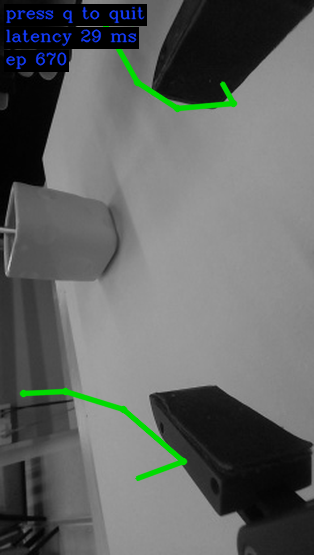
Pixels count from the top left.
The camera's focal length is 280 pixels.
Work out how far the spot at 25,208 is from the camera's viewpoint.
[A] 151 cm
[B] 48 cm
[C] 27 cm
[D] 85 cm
C

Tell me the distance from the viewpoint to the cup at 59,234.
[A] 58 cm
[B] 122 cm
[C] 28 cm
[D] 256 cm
C

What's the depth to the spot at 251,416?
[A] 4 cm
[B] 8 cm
B

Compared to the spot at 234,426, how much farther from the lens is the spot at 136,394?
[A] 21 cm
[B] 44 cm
A

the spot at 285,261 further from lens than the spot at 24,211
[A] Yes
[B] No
B

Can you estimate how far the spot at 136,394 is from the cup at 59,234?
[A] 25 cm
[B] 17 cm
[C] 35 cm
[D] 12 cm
B

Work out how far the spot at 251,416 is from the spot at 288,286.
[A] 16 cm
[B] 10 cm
B

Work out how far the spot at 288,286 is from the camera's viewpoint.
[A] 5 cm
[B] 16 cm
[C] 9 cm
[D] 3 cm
B

